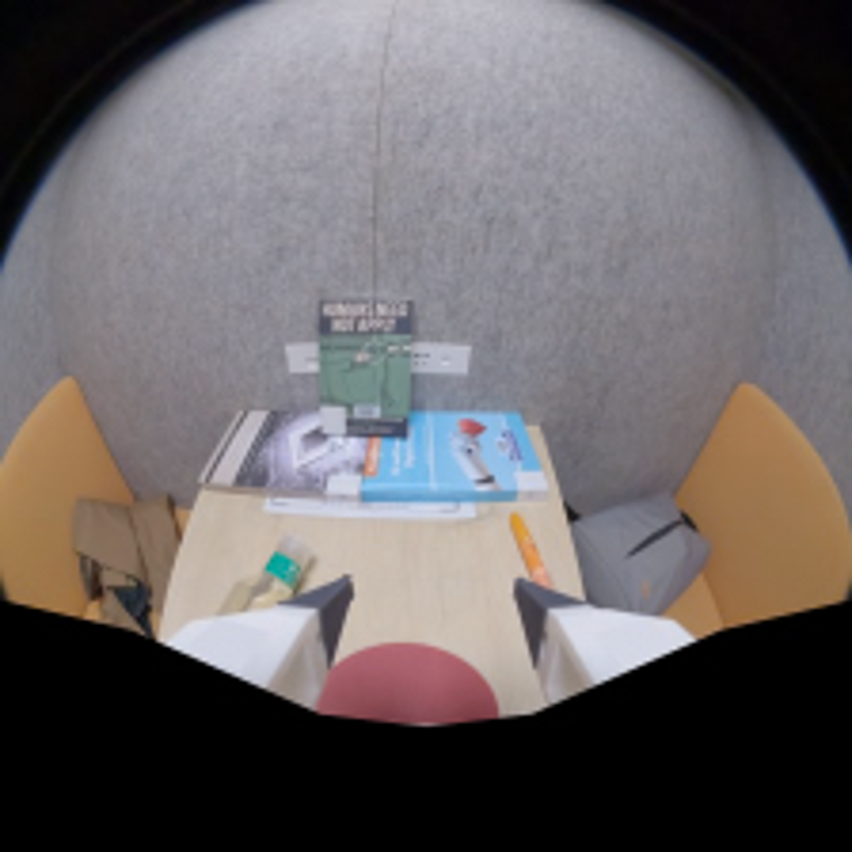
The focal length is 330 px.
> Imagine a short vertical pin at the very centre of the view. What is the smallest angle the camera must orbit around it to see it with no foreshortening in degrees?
36
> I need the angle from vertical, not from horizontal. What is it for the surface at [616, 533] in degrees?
80
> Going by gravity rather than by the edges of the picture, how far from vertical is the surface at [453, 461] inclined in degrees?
88
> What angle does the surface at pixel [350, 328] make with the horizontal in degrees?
73
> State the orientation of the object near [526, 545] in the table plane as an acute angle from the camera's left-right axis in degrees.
81
